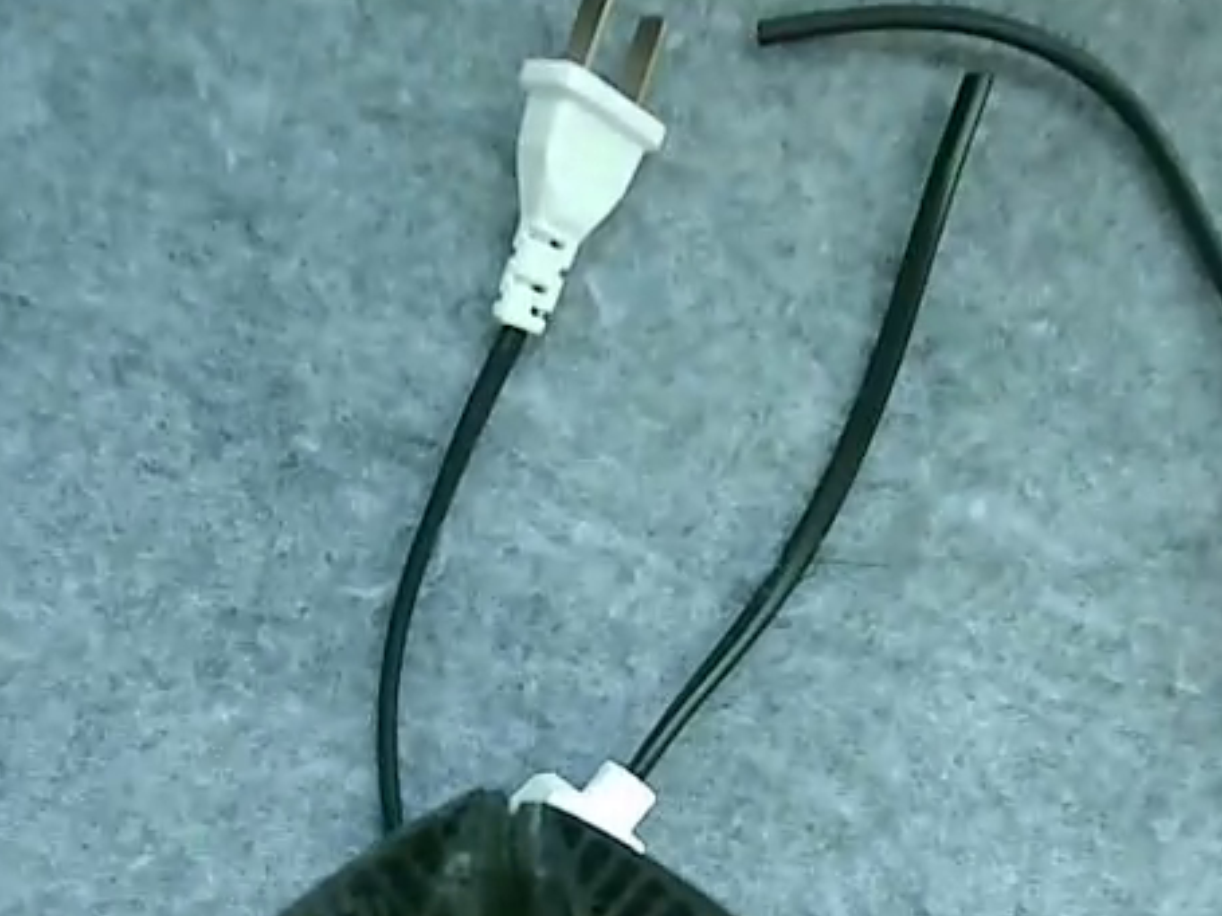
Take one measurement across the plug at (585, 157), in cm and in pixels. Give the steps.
Physical span ≈ 1.9 cm
Edge pixels: (518, 150), (638, 164)
Apparent span = √((638 - 518)² + (164 - 150)²) = 121 px
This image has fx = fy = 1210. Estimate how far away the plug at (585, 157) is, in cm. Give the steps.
Depth = focal length × physical span / apparent span = 1210 × 1.9 / 121 = 19.0 cm
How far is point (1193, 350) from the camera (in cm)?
20.9
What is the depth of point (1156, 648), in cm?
21.0
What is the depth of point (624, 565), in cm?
20.8
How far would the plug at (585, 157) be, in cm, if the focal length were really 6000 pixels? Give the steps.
Depth = focal length × physical span / apparent span = 6000 × 1.9 / 121 = 94.2 cm
